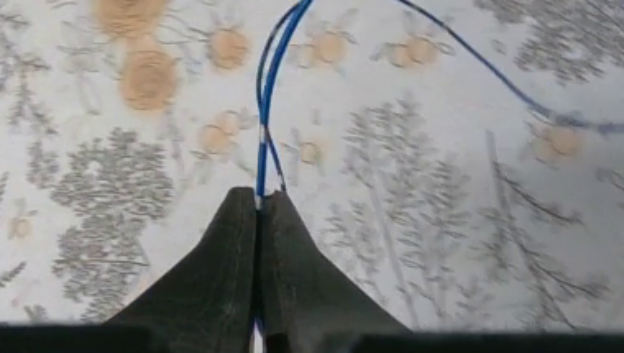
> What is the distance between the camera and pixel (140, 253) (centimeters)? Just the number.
30.0
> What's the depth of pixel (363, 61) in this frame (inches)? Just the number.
11.0
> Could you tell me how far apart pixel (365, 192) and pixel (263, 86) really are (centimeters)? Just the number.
6.1
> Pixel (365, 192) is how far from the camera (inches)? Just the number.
10.8
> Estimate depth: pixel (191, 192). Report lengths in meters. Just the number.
0.296
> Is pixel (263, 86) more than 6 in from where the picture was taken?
Yes
